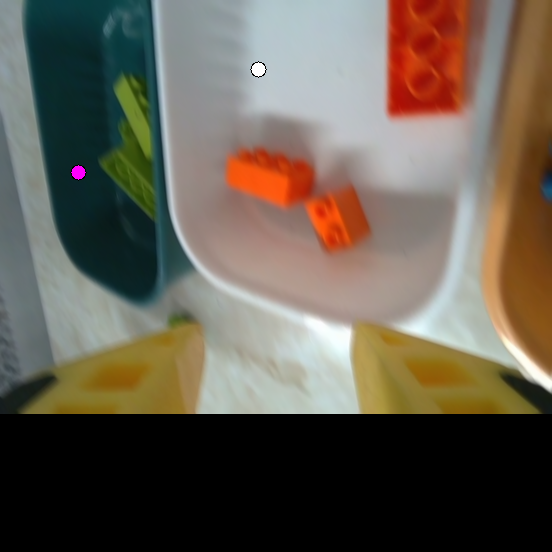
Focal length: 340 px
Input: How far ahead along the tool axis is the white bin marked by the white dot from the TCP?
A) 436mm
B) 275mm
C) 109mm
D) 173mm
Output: D
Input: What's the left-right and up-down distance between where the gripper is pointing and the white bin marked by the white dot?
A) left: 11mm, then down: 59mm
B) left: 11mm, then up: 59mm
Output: B
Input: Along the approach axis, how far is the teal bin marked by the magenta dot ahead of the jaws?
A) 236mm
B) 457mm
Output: A
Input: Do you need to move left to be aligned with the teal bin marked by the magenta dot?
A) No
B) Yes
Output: B
